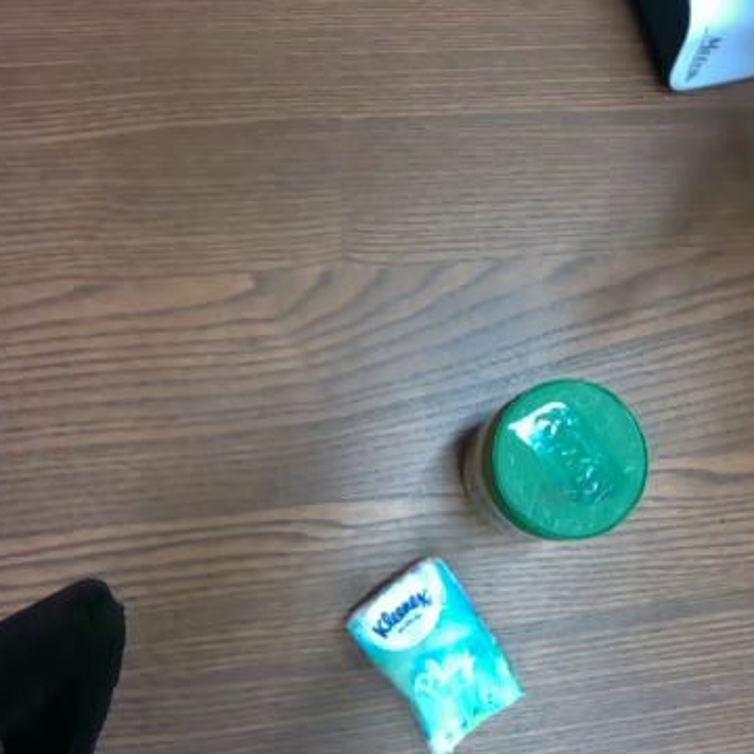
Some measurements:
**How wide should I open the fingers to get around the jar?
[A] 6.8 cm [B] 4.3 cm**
[A]

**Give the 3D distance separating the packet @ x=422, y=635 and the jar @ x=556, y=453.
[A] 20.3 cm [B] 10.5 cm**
[B]

